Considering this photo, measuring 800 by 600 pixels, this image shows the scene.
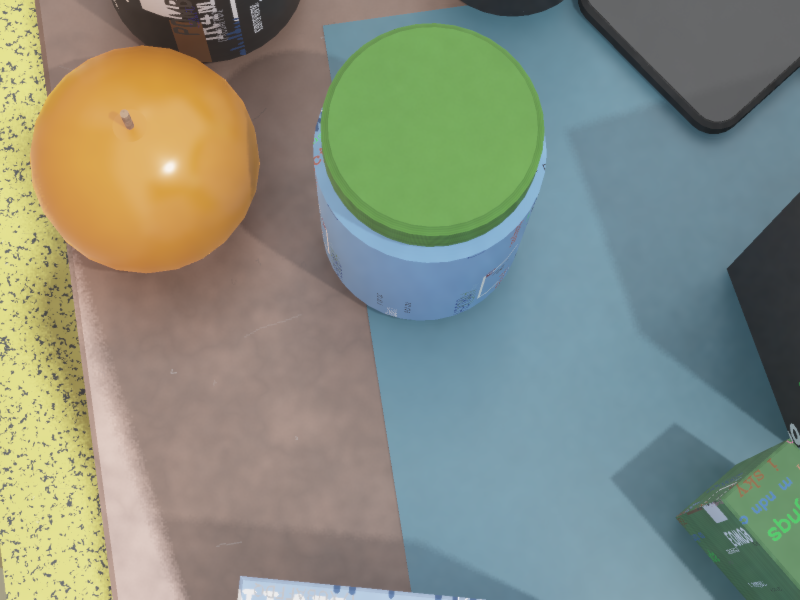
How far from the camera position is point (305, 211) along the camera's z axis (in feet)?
1.628

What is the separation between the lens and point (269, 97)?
50.5 centimetres

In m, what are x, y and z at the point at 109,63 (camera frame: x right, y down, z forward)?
(-0.086, -0.070, 0.445)

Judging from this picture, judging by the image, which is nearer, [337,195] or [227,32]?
[337,195]

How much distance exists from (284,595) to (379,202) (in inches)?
4.51

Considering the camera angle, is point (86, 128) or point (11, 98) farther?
point (11, 98)

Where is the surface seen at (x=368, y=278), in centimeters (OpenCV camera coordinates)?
(-0.9, -0.6, 44.6)

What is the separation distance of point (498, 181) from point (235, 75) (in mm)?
146

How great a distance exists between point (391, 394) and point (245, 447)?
0.162ft

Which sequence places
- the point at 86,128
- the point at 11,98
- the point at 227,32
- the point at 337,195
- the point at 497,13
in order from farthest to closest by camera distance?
the point at 11,98 > the point at 497,13 > the point at 227,32 > the point at 86,128 > the point at 337,195

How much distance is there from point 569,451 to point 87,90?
0.186 metres

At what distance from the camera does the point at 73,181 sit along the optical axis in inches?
17.18

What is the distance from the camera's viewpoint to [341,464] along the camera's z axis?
0.478 meters

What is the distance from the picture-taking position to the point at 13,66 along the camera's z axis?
3.807 feet

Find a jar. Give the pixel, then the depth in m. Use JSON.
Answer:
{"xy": [427, 169], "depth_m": 0.393}

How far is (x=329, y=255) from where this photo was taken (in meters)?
0.477

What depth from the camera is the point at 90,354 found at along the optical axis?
0.484 meters

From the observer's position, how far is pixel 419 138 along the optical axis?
395 mm
